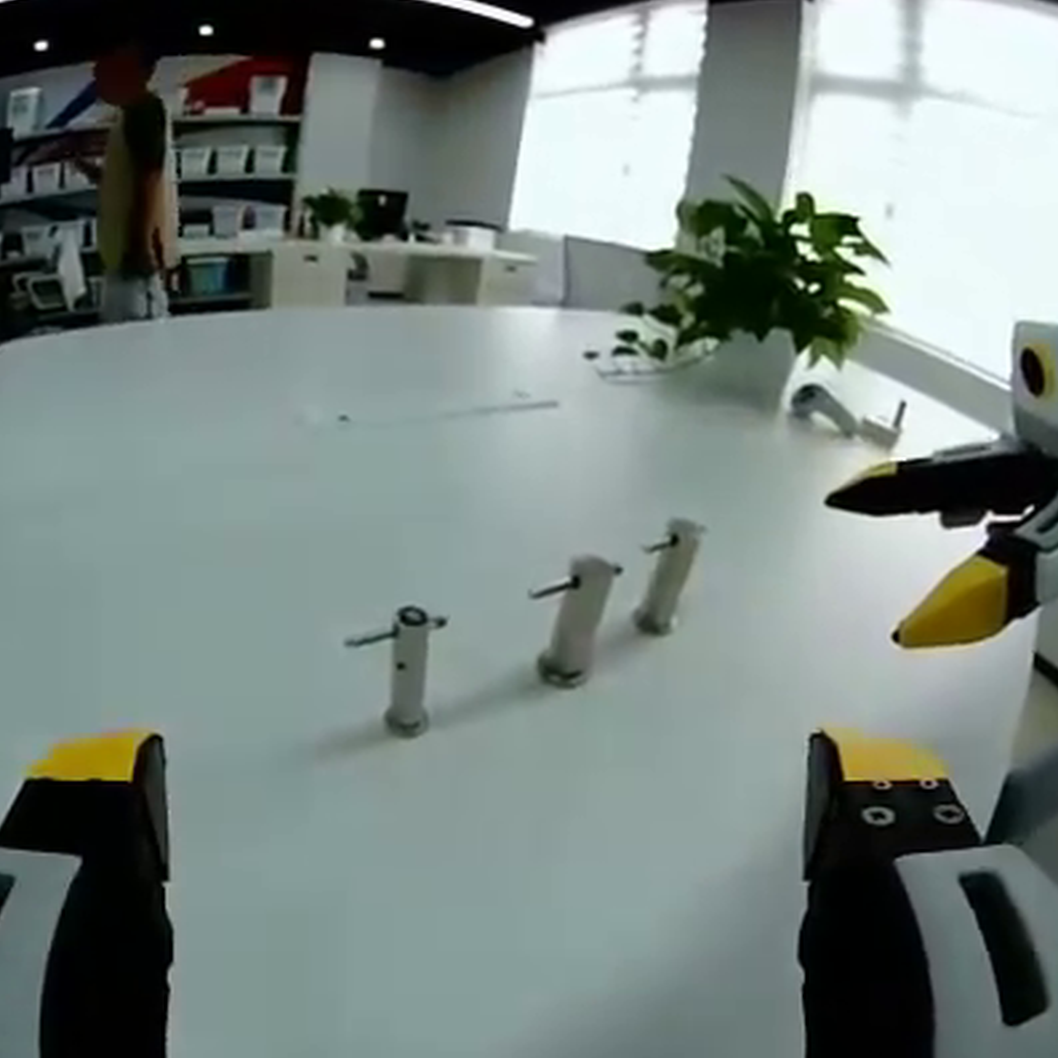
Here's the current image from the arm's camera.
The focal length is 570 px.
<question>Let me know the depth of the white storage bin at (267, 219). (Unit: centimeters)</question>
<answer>around 431.1 centimeters</answer>
